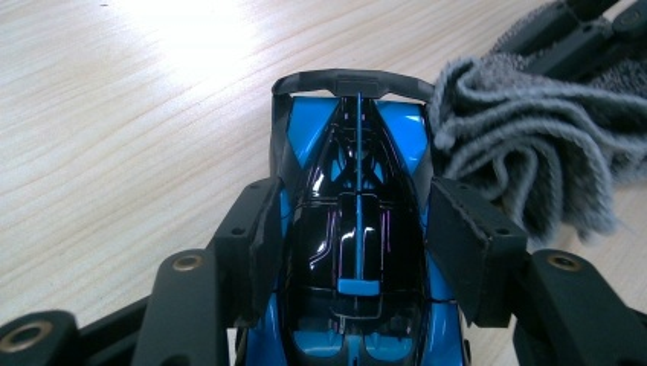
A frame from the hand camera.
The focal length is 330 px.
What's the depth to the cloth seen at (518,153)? 12.0 cm.
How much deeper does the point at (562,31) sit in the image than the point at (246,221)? 6.4 cm.
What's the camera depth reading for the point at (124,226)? 13.3 cm.
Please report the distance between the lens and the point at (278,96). 11.7 cm.
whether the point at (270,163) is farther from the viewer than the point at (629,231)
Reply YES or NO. NO.
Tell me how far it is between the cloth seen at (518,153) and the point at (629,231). 7.1 cm.
